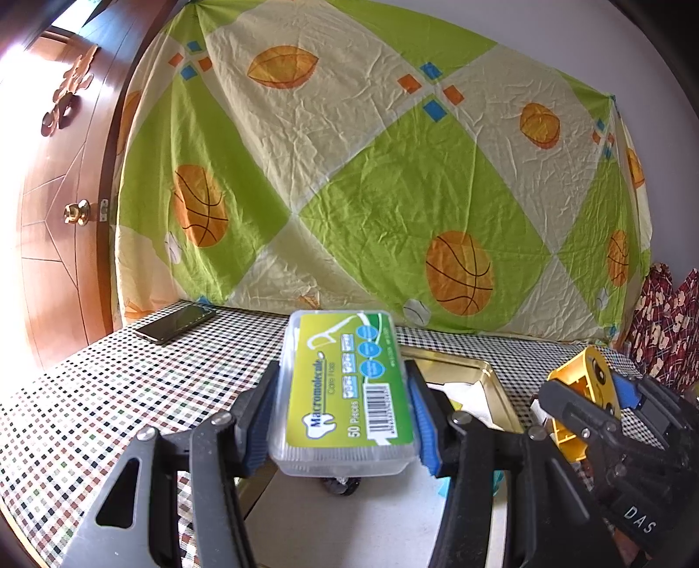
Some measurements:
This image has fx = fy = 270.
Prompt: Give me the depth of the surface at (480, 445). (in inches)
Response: 2.4 inches.

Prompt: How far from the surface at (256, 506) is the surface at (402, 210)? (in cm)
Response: 45.4 centimeters.

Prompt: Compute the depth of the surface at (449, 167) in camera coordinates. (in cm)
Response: 41.4 centimeters.

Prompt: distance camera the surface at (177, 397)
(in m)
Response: 0.236 meters.

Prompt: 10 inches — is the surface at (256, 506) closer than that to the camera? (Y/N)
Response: Y.

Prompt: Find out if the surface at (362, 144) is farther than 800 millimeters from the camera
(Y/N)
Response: N.

